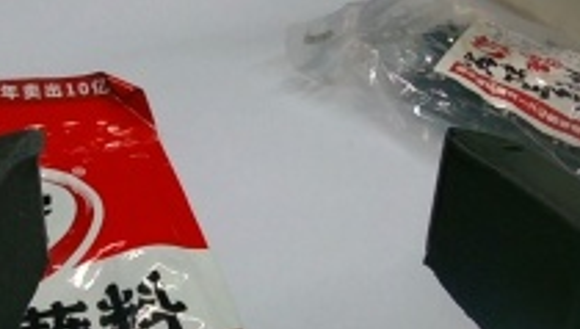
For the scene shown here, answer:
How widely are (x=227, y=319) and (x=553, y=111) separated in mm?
214

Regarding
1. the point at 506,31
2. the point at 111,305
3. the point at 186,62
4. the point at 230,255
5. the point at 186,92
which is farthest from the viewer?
the point at 506,31

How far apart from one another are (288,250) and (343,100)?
0.118 m

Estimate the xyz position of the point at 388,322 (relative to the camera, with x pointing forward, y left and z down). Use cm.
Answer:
(22.0, -3.4, 5.7)

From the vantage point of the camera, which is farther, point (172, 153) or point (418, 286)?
point (172, 153)

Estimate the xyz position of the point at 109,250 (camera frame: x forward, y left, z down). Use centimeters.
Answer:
(19.9, 6.3, 3.0)

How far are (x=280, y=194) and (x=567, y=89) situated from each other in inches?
7.01

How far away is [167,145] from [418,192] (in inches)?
4.55

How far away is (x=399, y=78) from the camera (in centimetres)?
32.3

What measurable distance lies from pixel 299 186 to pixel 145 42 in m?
0.129

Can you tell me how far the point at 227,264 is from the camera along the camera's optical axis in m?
0.220

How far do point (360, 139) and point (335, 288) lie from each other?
9.9 centimetres

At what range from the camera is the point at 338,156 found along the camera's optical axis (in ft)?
0.947

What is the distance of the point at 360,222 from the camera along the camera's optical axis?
25.6 cm

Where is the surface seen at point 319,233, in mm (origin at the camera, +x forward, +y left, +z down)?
(245, -11, 28)

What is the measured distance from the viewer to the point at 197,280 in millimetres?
201

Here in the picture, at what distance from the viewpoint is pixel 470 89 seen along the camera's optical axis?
323 millimetres

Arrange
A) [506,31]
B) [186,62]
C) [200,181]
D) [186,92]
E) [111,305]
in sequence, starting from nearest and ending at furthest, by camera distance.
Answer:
[111,305], [200,181], [186,92], [186,62], [506,31]

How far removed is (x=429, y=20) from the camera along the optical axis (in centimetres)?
38.7

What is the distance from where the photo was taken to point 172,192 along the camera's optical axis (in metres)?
0.234

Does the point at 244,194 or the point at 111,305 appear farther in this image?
the point at 244,194

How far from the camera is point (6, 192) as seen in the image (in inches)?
3.28

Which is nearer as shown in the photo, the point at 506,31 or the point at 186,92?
the point at 186,92
